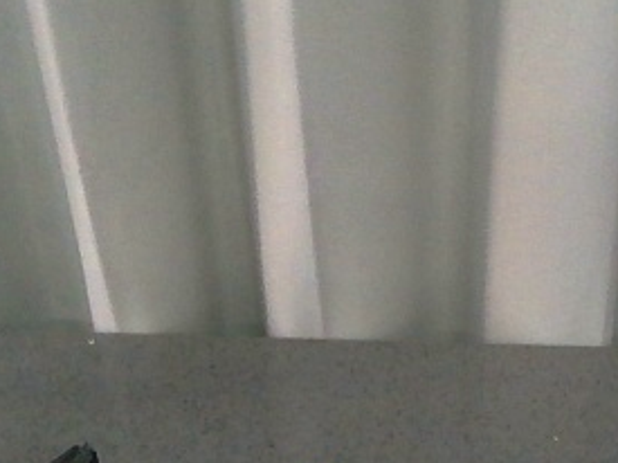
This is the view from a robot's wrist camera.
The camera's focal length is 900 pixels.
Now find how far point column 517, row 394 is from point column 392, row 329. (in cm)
Roughly 12.9 centimeters.
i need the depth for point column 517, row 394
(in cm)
Roughly 58.5 centimeters.
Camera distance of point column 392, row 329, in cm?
Roughly 68.4 centimeters.
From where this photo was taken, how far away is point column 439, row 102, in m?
Roughly 0.618 meters.
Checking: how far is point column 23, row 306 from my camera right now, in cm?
Roughly 74.5 centimeters.
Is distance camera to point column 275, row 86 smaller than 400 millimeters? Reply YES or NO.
NO.
